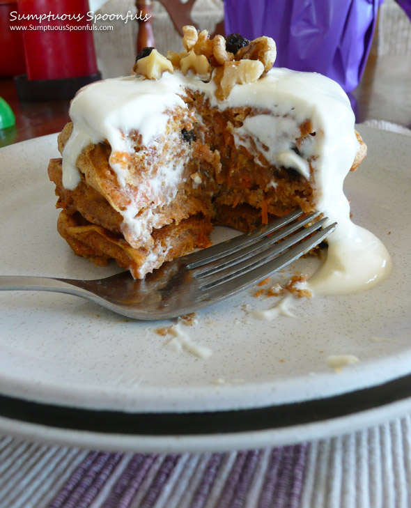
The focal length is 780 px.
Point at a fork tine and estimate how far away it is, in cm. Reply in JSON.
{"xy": [265, 264], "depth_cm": 22.1}
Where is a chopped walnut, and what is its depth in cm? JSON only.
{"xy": [236, 75], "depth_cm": 24.6}
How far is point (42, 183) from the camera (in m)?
0.293
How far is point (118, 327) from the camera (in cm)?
20.8
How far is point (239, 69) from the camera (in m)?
0.245
